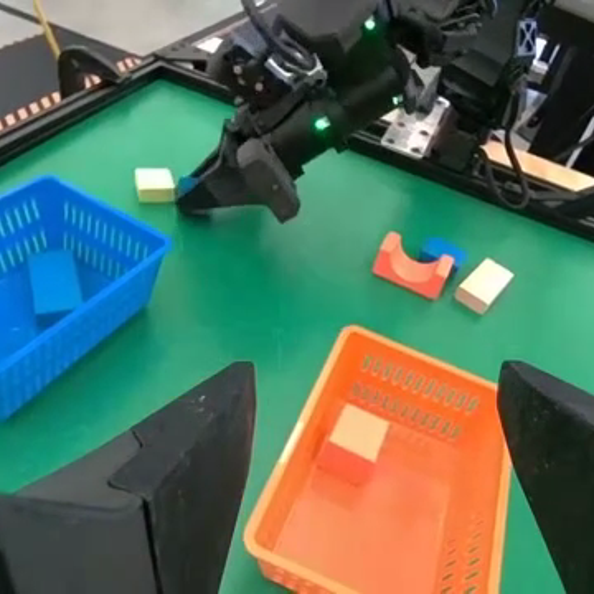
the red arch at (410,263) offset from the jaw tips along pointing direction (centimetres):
34.9
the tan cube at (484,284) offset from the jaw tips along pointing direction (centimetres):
34.8
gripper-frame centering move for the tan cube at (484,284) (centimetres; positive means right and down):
[12.5, 8.9]
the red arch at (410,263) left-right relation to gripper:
right
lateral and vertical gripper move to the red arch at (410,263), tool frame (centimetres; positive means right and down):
[5.9, 7.0]
